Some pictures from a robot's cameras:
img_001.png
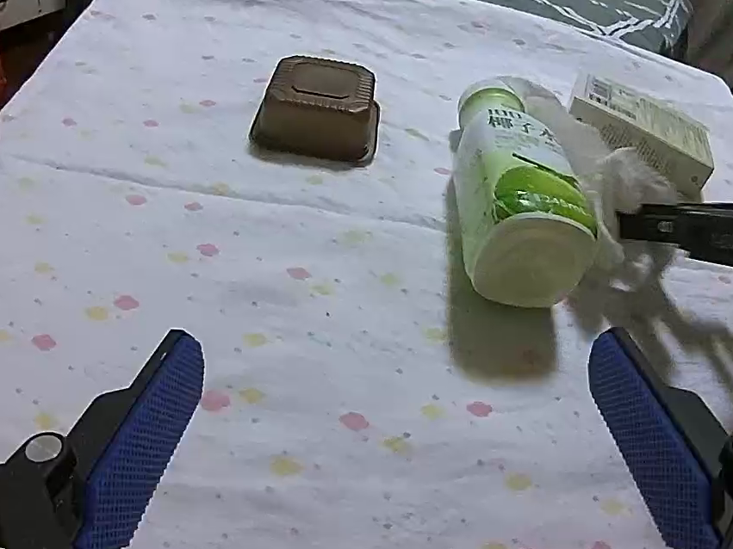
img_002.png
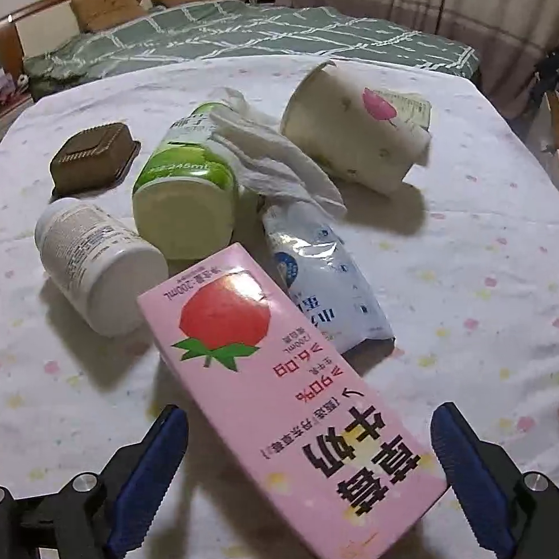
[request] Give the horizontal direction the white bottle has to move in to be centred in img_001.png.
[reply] left
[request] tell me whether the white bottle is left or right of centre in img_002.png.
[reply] left
